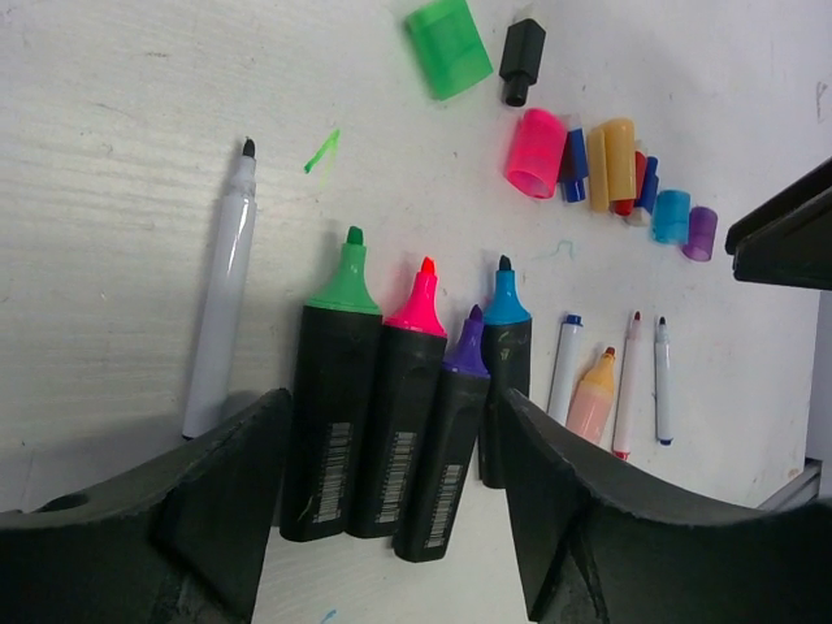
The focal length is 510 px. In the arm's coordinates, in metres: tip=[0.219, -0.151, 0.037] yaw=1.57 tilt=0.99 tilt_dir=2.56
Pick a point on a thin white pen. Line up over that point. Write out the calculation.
Thin white pen: pixel (238, 211)
Where the gripper would land: (362, 390)
Offset right in the image ~ -0.036 m
Offset up in the image ~ 0.054 m
Image right, in the arm's axes = (cos(yaw), sin(yaw)) = (cos(1.57), sin(1.57)) = (0.001, 1.000)
Image up, in the arm's axes = (-sin(yaw), cos(yaw)) = (-1.000, 0.001)
Move = offset right * image right + offset up * image up = -0.036 * (0.001, 1.000) + 0.054 * (-1.000, 0.001) = (-0.054, -0.036) m
Target = tip + move = (0.219, -0.151) + (-0.054, -0.036) = (0.165, -0.187) m
Length of the move = sqrt((-0.054)**2 + (-0.036)**2) = 0.065 m
Lined up to begin with (within 0.02 m)? 0.065 >= 0.02, so no
